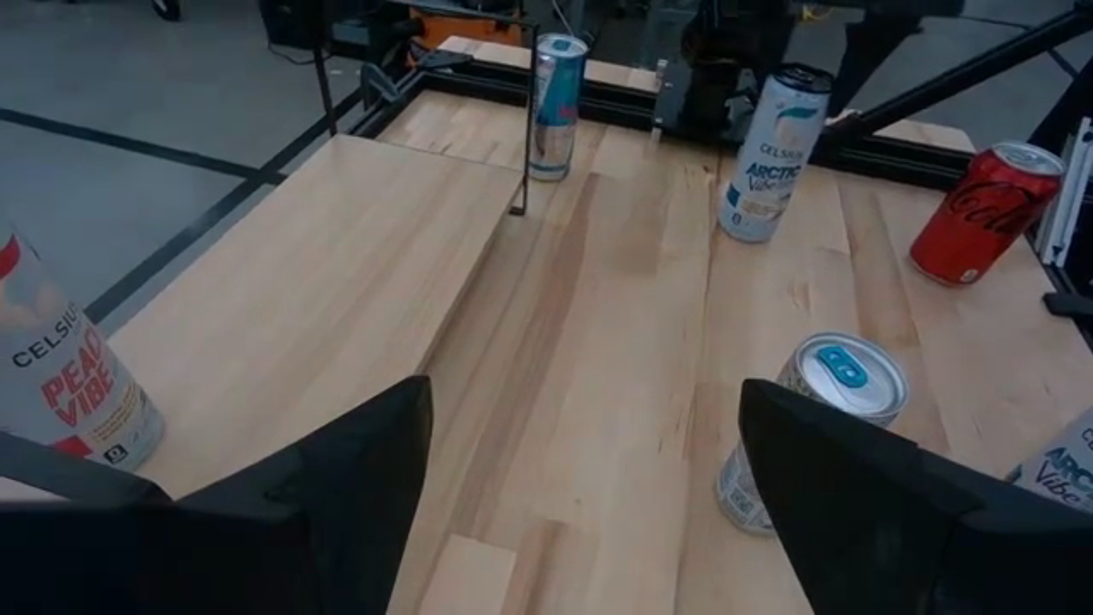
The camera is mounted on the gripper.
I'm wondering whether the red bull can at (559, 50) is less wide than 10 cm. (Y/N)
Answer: Y
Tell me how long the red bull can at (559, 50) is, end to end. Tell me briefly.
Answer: About 14.1 cm.
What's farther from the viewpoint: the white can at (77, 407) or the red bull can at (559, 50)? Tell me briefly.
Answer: The red bull can.
